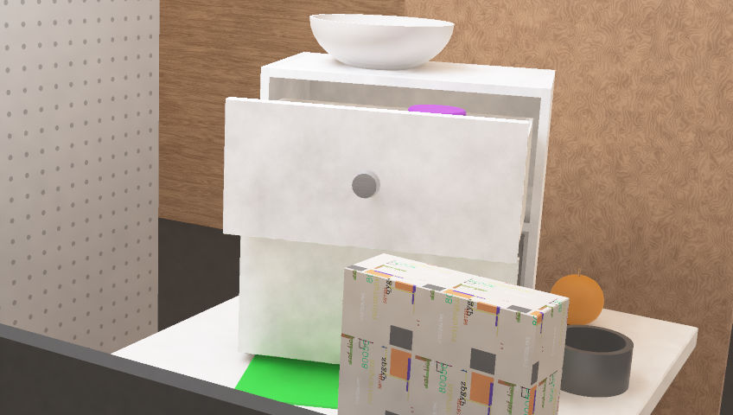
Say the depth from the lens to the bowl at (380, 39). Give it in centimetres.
approximately 119.3cm
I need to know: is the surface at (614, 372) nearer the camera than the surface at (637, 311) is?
yes
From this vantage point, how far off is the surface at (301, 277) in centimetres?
approximately 114.0cm
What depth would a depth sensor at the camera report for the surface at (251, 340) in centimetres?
approximately 116.8cm
